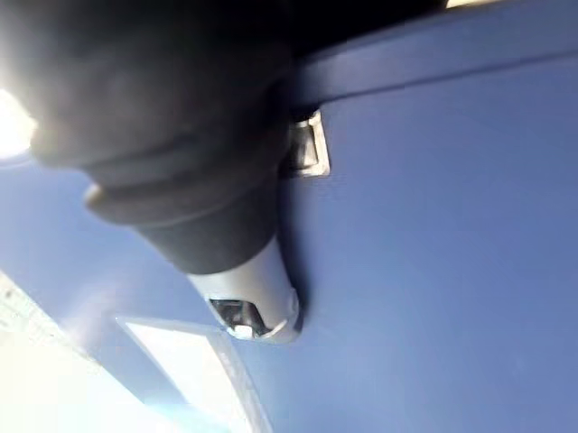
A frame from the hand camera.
Prompt: need distance pixel 291,78 to pixel 240,290
In centimeters, please.
Response: 6.4

Prompt: How far off is pixel 530,392 from whoever took this picture? In centimeters, please.
Response: 12.7

Prompt: Which one's further back, pixel 291,78 or pixel 293,293?
Response: pixel 293,293

